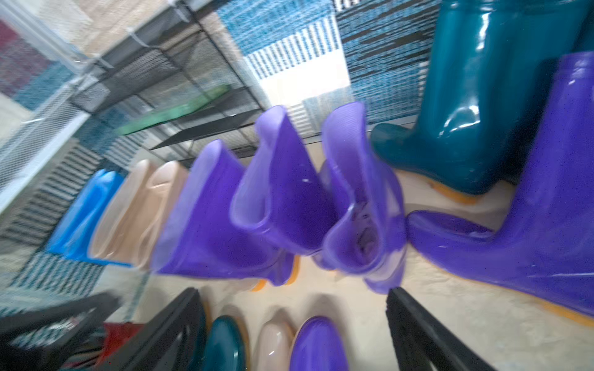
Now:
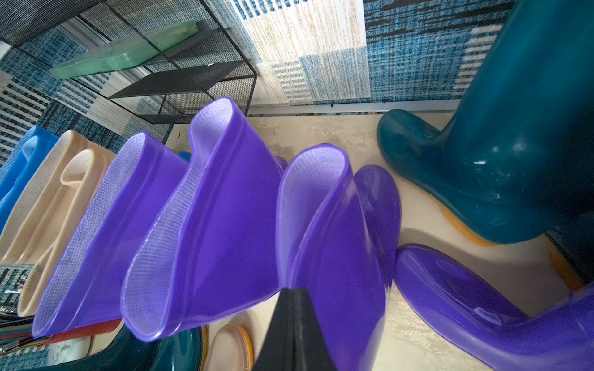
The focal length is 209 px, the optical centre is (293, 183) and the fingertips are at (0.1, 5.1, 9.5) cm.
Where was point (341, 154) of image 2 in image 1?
[357, 113]
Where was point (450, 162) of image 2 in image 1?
[426, 140]
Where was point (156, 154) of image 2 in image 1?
[226, 156]
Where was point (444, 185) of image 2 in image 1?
[426, 161]
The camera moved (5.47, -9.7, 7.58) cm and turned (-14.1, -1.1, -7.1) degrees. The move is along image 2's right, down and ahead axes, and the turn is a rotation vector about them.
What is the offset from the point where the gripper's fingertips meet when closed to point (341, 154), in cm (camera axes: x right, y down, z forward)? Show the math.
Same point in image 1: (357, 113)
Lens distortion: small
Corrected for the turn = (357, 113) rotated by (14.1, 1.1, 7.1) degrees = (382, 59)
Shift in y = 59 − 154 = -95 px
Pixels from centre = 59 − 183 = -124 px
Depth = (focal length × move down − pixels from centre × move ahead) ÷ shift = (209 × (-9.7) − (-124) × 7.58) ÷ (-95) = (-2027.3 − (-939.92)) ÷ (-95) = -1087.38 ÷ (-95) = 11.4 cm
Right of the camera = (x − centre x) × depth ÷ focal length = (341 − 293) × 11.4 ÷ 209 = 2.6 cm
Down from the camera = (y − centre y) × depth ÷ focal length = (154 − 183) × 11.4 ÷ 209 = -1.6 cm
Offset = (right, down, depth) − fingertips = (2.6, -1.6, 11.4) − (0.1, 5.1, 9.5) = (2.5, -6.7, 1.9) cm
Between the fingers? no
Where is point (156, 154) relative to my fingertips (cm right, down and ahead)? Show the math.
Same point in image 1: (226, 156)
Lens distortion: small
Corrected for the turn = (226, 156) rotated by (14.1, 1.1, 7.1) degrees = (233, 93)
Shift in x = 233 − 156 = 77 px
Pixels from centre = 233 − 293 = -60 px
Depth = (focal length × move right − pixels from centre × move ahead) ÷ shift = (209 × 5.47 − (-60) × 7.58) ÷ 77 = (1143.23 − (-454.8)) ÷ 77 = 1598.03 ÷ 77 = 20.8 cm
Right of the camera ≈ -13.7 cm
Down from the camera ≈ -2.7 cm
Offset = (right, down, depth) − fingertips = (-13.7, -2.7, 20.8) − (0.1, 5.1, 9.5) = (-13.8, -7.8, 11.3) cm
Between the fingers? no
